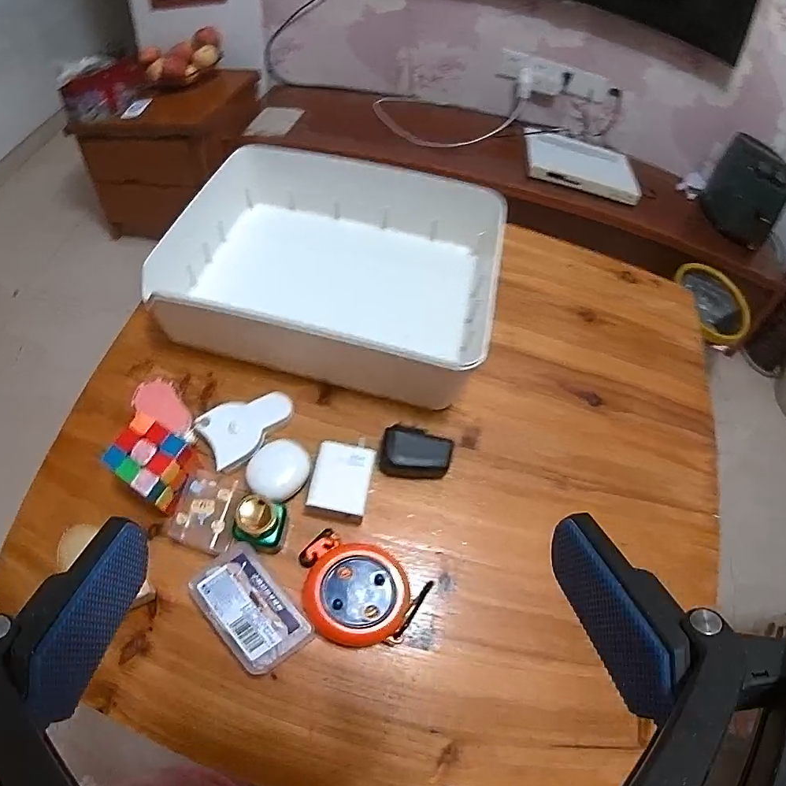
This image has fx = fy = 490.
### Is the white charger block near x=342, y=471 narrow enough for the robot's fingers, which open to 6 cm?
yes

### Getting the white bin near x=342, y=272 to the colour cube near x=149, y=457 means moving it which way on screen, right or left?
left

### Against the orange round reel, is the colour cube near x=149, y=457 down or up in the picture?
up

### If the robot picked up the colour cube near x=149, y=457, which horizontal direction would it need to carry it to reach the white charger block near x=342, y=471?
right

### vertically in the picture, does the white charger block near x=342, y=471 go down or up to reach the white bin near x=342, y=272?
up

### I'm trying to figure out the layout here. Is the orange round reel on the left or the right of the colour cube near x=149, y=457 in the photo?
right

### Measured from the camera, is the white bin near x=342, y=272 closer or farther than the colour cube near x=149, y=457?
farther

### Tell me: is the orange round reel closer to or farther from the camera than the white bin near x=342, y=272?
closer

